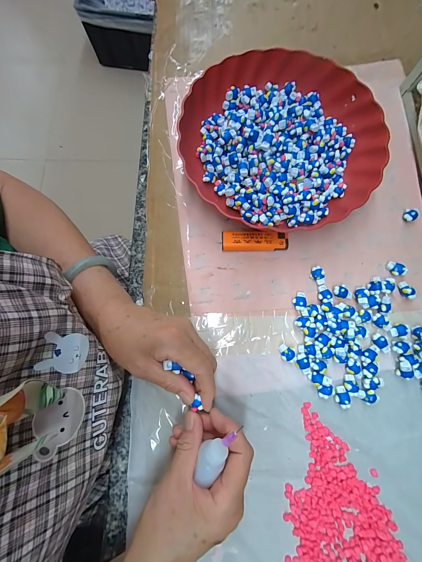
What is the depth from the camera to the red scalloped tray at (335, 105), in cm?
31.1
